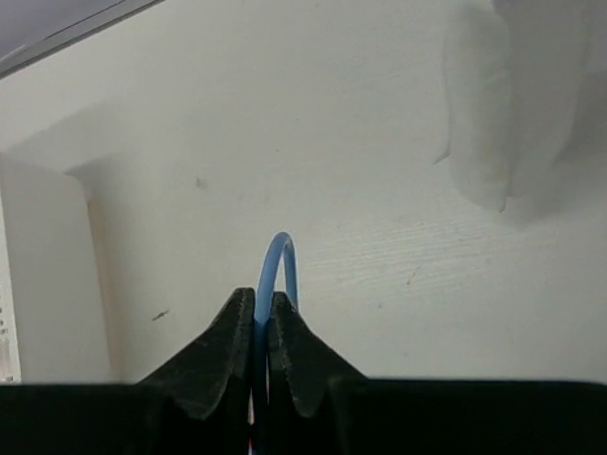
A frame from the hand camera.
distance from camera to point x=78, y=391? Roughly is fine. -> 3 centimeters
does the camera sit more than 30 centimeters from point x=464, y=340 -> yep
Point x=437, y=183 is how far from point x=78, y=391? Roughly is fine. -> 50 centimeters
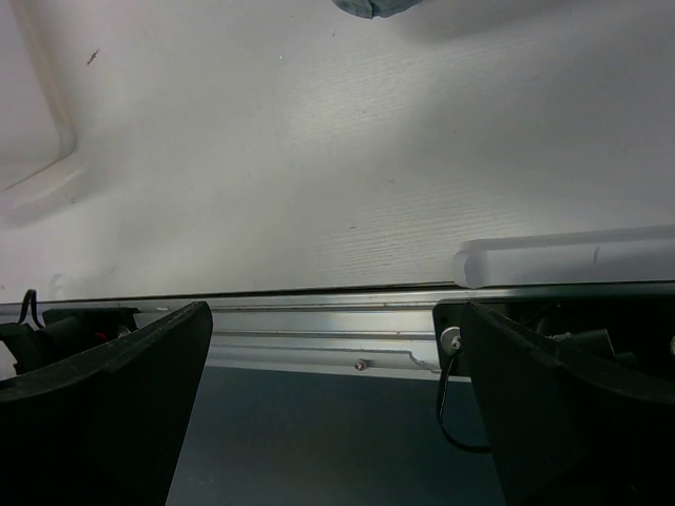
distance from camera to point x=332, y=400? Roughly is fine. -> 45 centimeters
does the camera sit more than 10 centimeters from point x=562, y=412 -> nope
Point x=443, y=238 is how far from point x=199, y=181? Roughly is fine. -> 27 centimeters
